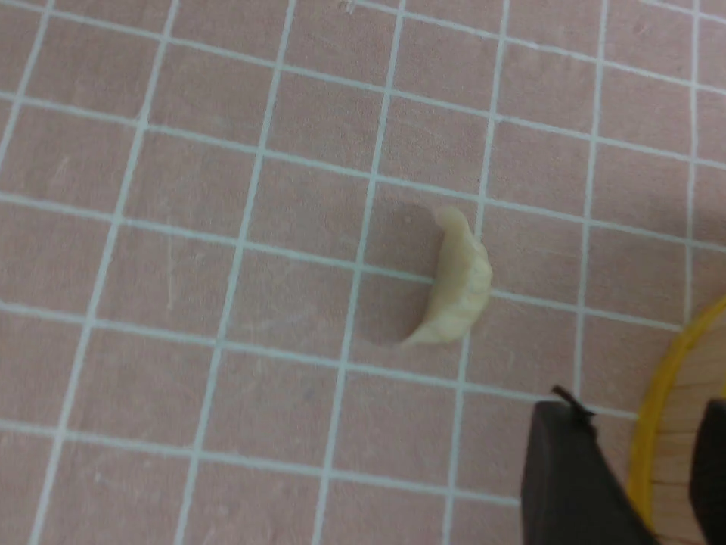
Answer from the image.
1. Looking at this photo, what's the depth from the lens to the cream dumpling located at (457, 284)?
Around 28.1 cm.
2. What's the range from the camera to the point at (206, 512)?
25.0 cm.
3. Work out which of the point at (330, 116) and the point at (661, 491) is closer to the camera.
Looks like the point at (661, 491).
